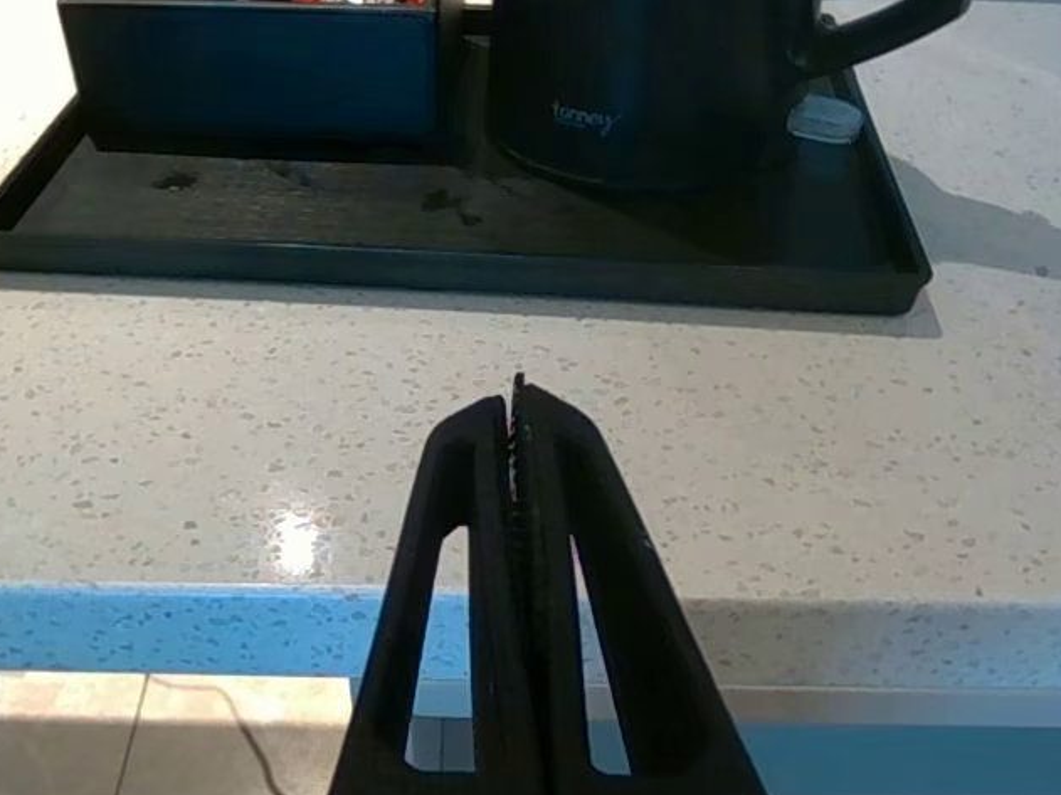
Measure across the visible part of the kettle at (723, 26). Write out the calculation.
Actual size ~ 16.8 cm
Endpoints: (493, 26), (940, 26)
Apparent size = 940 - 493 = 447 px
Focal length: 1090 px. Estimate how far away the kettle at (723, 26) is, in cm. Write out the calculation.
Depth = focal length * actual size / apparent size = 1090 * 16.8 / 447 = 41.0 cm
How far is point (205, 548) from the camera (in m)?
0.303
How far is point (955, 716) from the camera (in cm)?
30.5
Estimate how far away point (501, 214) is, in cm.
43.2
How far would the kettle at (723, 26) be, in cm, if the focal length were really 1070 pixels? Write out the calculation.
Depth = focal length * actual size / apparent size = 1070 * 16.8 / 447 = 40.2 cm
